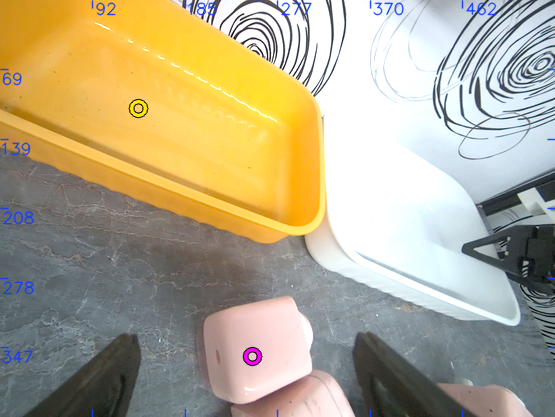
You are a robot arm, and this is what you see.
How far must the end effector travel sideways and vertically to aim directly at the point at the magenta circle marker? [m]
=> 0.005 meters to the right, 0.061 meters down
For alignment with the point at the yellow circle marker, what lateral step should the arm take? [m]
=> 0.133 meters to the left
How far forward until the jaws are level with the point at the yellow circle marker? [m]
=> Approx. 0.248 meters
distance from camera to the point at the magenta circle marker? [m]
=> Approx. 0.153 meters
